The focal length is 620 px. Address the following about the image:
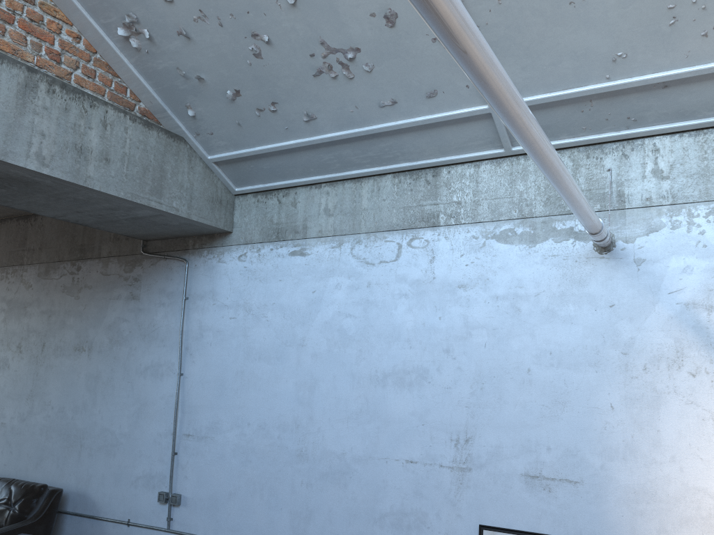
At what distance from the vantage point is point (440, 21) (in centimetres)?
148

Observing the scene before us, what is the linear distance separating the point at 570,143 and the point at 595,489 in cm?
226

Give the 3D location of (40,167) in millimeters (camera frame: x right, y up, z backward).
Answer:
(-2041, 644, -3981)

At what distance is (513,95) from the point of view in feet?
6.33

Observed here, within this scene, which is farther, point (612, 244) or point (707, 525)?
point (612, 244)

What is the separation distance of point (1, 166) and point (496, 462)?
12.3 feet

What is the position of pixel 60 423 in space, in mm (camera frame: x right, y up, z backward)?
(-3044, -1599, -6343)

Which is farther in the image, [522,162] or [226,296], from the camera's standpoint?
[226,296]

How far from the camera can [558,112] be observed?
13.3 ft

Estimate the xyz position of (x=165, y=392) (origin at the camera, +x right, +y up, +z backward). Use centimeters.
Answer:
(-177, -116, -571)

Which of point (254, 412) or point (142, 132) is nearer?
point (142, 132)

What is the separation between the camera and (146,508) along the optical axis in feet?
18.4

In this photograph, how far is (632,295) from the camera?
3932 mm

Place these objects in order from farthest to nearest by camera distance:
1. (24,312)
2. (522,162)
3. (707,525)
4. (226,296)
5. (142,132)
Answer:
(24,312) > (226,296) > (142,132) > (522,162) > (707,525)

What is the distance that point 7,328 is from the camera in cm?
702

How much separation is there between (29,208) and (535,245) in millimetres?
3922

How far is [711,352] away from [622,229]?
911 millimetres

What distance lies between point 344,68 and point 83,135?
1.86 meters

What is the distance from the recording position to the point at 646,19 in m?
3.40

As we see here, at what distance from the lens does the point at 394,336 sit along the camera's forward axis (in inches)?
184

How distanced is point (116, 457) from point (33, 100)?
3.47m

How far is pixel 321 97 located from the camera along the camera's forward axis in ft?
14.6

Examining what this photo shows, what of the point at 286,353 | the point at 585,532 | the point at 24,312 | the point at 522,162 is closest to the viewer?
the point at 585,532
